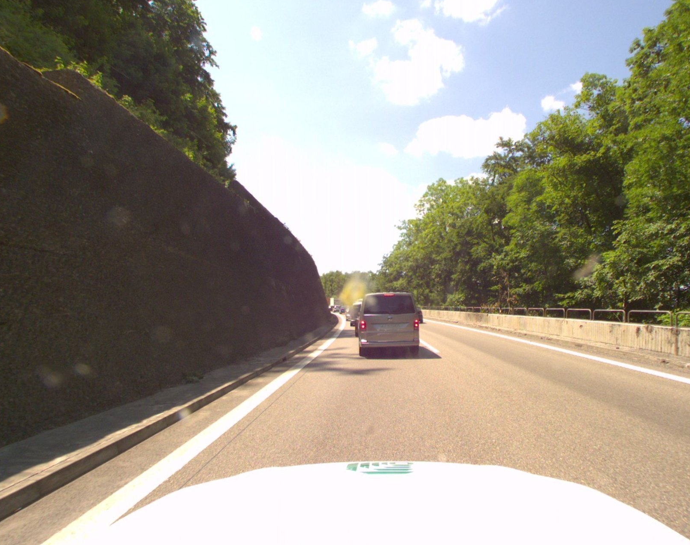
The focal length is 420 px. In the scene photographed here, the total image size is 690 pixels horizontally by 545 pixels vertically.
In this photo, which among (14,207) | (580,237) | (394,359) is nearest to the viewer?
(14,207)

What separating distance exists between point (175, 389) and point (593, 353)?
1097cm

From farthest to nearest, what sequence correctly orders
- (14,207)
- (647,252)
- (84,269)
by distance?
(647,252) > (84,269) > (14,207)

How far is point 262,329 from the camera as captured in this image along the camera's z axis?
45.9 feet

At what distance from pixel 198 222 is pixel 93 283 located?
5208 millimetres

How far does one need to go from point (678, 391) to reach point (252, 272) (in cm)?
1250

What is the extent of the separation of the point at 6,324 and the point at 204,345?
15.1ft

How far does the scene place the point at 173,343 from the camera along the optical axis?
8012 mm

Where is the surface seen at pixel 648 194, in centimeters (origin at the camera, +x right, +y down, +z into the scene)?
(1041, -263, 1378)

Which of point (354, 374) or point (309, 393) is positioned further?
point (354, 374)

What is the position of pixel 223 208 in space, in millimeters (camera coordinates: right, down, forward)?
(-3929, -2012, 14166)

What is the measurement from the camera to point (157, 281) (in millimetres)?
8224

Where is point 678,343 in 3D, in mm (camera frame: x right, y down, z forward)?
(8392, 1741, 9765)

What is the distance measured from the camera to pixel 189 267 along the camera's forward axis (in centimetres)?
996

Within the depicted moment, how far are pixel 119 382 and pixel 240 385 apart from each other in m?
2.36

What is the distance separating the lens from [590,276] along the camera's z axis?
23.7 metres

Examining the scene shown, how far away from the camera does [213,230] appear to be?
12.4 meters

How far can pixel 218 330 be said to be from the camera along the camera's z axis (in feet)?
33.8

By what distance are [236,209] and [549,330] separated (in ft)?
45.1

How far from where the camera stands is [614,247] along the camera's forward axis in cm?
2341

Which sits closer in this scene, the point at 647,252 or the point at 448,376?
the point at 448,376

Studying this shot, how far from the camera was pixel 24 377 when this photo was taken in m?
4.79

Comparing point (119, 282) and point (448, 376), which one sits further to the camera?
point (448, 376)
